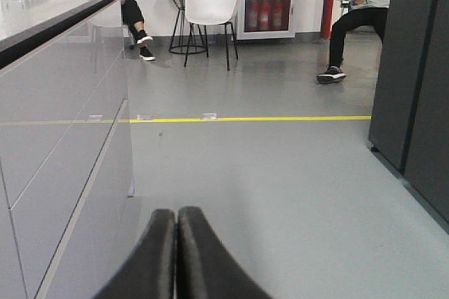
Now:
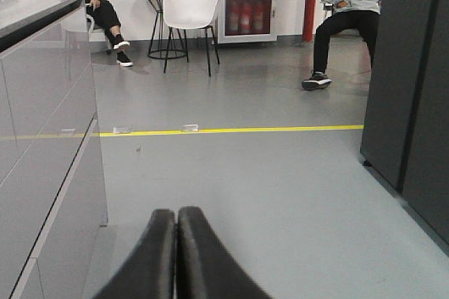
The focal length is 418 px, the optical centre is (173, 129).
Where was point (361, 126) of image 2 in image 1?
[370, 116]
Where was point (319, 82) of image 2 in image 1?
[334, 76]
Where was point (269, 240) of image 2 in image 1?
[280, 212]
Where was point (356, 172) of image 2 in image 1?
[364, 157]
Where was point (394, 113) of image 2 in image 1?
[399, 101]
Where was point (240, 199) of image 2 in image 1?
[254, 178]
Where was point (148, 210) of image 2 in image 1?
[170, 185]
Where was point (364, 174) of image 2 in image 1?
[371, 159]
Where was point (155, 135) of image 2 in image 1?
[176, 122]
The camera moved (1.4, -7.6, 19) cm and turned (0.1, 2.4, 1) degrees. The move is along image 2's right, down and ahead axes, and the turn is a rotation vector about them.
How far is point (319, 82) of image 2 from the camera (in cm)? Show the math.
Match in image 1: (334, 76)
Lens distortion: small
Without the rotation = (334, 76) rotated by (-0.1, -2.4, -1) degrees = (313, 75)
Parallax in y = 75 - 82 = -7 px, too small to triangulate
Depth: about 329.5 cm
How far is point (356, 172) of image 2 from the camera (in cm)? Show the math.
Match in image 1: (364, 157)
Lens distortion: small
Without the rotation = (364, 157) rotated by (-0.1, -2.4, -1) degrees = (344, 154)
Parallax in y = 154 - 172 = -18 px
Pixels from centre = 154 - 129 = 25 px
Depth = (focal length * move down - pixels from centre * move ahead) / parallax = (418 * (-7.6) - 25 * 19) / (-18) = (-3176.8 - 475) / (-18) = -3651.8 / (-18) = 202.9 cm
